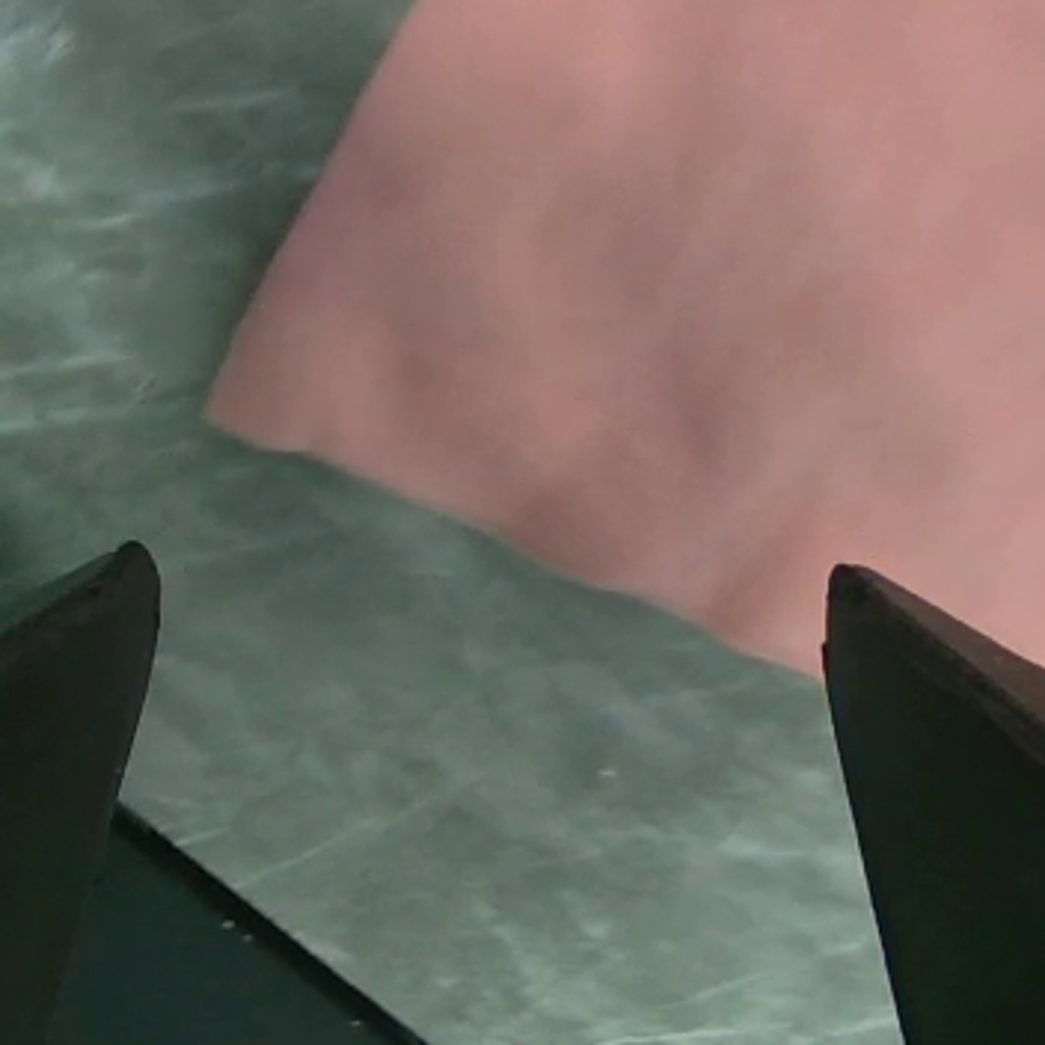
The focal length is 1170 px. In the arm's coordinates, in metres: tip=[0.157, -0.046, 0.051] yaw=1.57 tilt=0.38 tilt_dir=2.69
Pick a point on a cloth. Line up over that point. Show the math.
Cloth: at (909, 155)
Going straight down, the gripper lands at: (448, 404)
Offset right in the picture ≈ 0.072 m
Offset up in the picture ≈ 0.038 m
Picture right, in the arm's axes = (cos(yaw), sin(yaw)) = (cos(1.57), sin(1.57)) = (0.001, 1.000)
Picture up, in the arm's axes = (-sin(yaw), cos(yaw)) = (-1.000, 0.001)
Move = offset right × picture right + offset up × picture up = 0.072 × (0.001, 1.000) + 0.038 × (-1.000, 0.001) = (-0.038, 0.072) m
Target = tip + move = (0.157, -0.046) + (-0.038, 0.072) = (0.119, 0.026) m
Distance to move = √((-0.038)² + 0.072²) = 0.081 m
Already lined up (within 0.02 m)? 0.081 ≥ 0.02, so no
